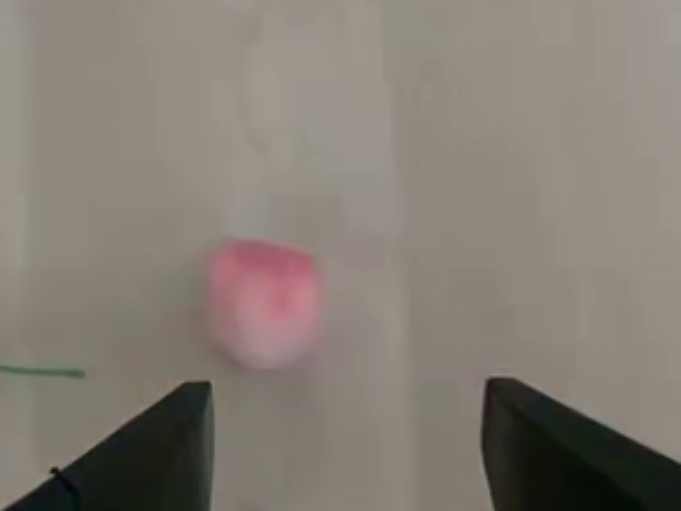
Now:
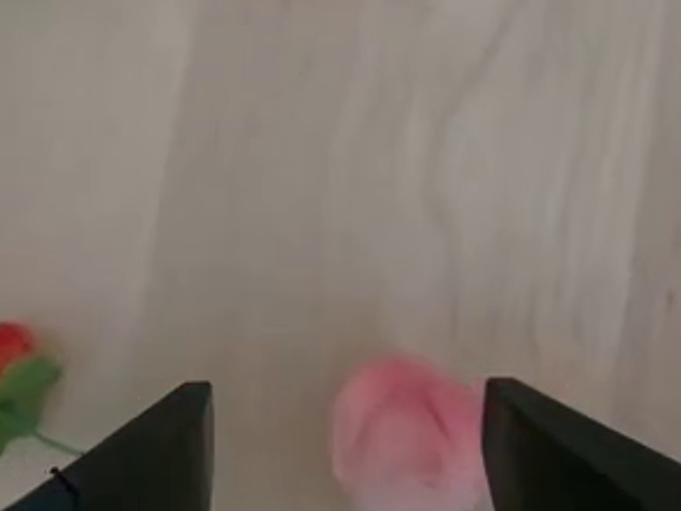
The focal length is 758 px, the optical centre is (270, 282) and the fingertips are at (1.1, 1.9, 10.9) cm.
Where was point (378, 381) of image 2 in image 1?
[233, 263]
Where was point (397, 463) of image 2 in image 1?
[257, 315]
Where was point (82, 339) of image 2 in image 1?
out of view
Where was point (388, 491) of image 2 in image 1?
[253, 337]
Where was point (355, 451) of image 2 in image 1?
[224, 317]
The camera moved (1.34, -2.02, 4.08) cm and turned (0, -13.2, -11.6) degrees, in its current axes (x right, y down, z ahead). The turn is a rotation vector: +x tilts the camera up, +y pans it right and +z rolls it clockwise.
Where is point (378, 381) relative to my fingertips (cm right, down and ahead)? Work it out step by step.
Match in image 1: (233, 263)
Lens distortion: small
Corrected for the turn = (233, 263) rotated by (0, 13.2, 11.6) degrees = (413, 273)
Shift in y = 273 − 381 = -108 px
Pixels from centre = 273 − 282 = -9 px
Depth = (focal length × move down − pixels from centre × move ahead) / shift = (758 × (-2.02) − (-9) × 4.08) / (-108) = (-1531.16 − (-36.72)) / (-108) = -1494.44 / (-108) = 13.8 cm
Right of the camera = (x − centre x) × depth / focal length = (378 − 270) × 13.8 / 758 = 2.0 cm
Down from the camera = (y − centre y) × depth / focal length = (381 − 282) × 13.8 / 758 = 1.8 cm
From the fingertips = (right, down, depth) − fingertips = (2.0, 1.8, 13.8) − (1.1, 1.9, 10.9) = (0.9, -0.1, 2.9) cm
Is that point where the fingertips would close? no
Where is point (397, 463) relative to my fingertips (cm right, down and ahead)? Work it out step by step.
Match in image 1: (257, 315)
Lens distortion: small
Corrected for the turn = (257, 315) rotated by (0, 13.2, 11.6) degrees = (426, 330)
Shift in y = 330 − 463 = -133 px
Pixels from centre = 330 − 282 = 48 px
Depth = (focal length × move down − pixels from centre × move ahead) / shift = (758 × (-2.02) − 48 × 4.08) / (-133) = (-1531.16 − 195.84) / (-133) = -1727 / (-133) = 13.0 cm
Right of the camera = (x − centre x) × depth / focal length = (397 − 270) × 13.0 / 758 = 2.2 cm
Down from the camera = (y − centre y) × depth / focal length = (463 − 282) × 13.0 / 758 = 3.1 cm
From the fingertips = (right, down, depth) − fingertips = (2.2, 3.1, 13.0) − (1.1, 1.9, 10.9) = (1.1, 1.2, 2.1) cm
Is that point where the fingertips would close? no
